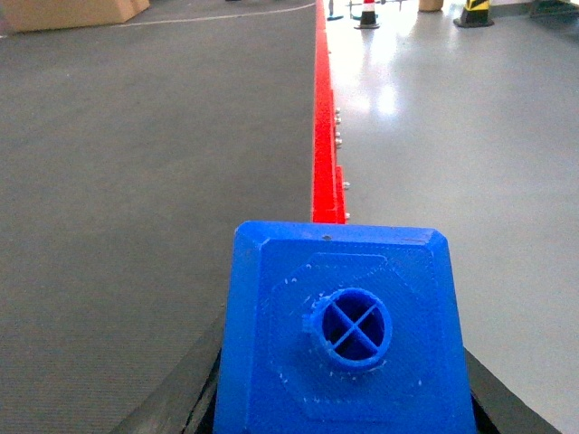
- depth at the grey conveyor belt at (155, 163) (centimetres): 57.0
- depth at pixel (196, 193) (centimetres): 49.7
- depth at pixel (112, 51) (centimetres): 107.4
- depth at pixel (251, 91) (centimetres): 75.8
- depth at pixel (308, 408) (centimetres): 6.1
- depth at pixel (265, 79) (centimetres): 80.5
